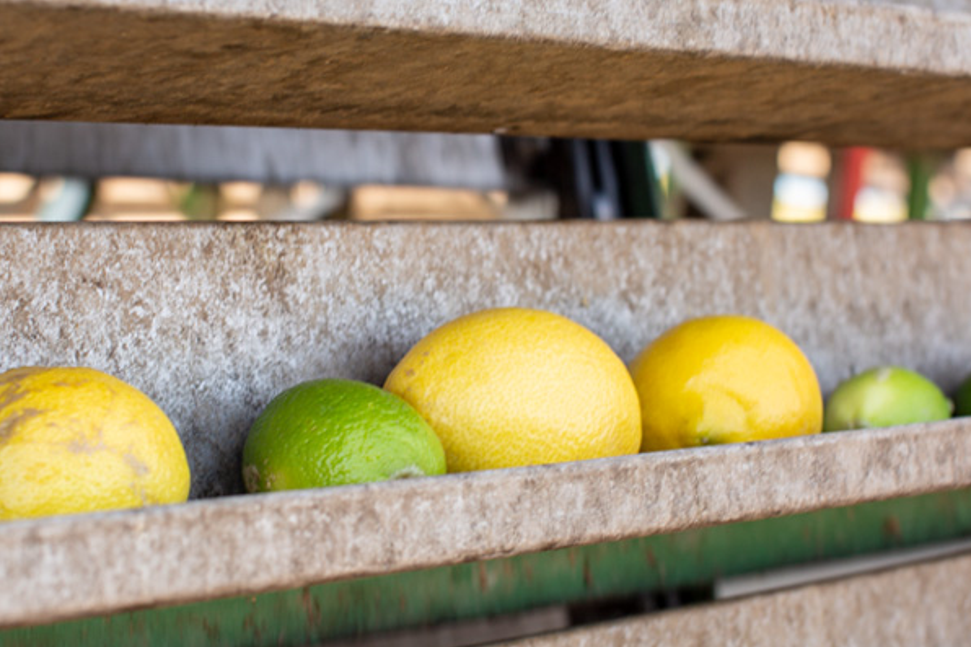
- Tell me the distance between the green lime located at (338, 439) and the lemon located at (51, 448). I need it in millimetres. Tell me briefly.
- About 85 millimeters.
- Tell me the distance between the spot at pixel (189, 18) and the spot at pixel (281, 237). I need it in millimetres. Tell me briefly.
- About 138 millimeters.
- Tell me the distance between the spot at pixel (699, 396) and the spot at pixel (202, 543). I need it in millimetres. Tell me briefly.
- About 199 millimeters.
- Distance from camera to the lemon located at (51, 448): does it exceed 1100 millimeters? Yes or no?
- No.
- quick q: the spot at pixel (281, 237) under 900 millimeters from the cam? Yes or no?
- Yes.
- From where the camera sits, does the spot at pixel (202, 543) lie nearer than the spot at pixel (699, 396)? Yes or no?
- Yes.
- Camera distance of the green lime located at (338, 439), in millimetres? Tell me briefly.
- I'd say 499 millimeters.
